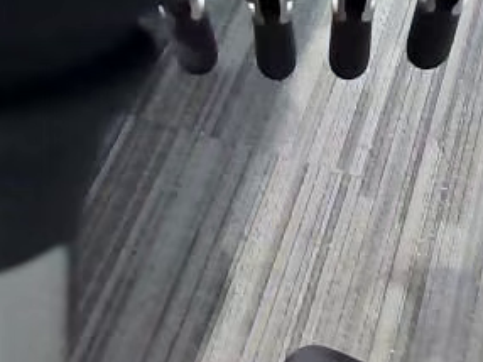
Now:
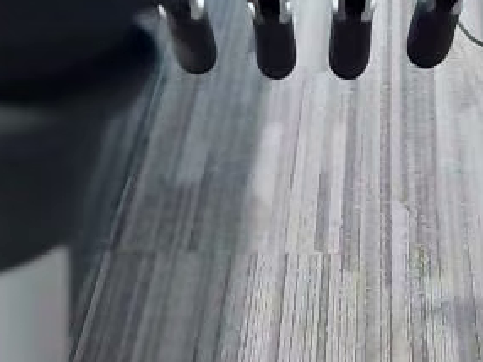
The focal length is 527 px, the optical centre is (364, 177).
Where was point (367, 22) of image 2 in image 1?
on the gripper
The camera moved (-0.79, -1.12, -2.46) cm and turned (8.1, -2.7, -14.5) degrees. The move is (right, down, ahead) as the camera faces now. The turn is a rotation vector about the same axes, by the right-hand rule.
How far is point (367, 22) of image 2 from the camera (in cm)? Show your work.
Same point in image 1: it moves with the camera, so can't triangulate
Estimated depth ≈ 16.8 cm
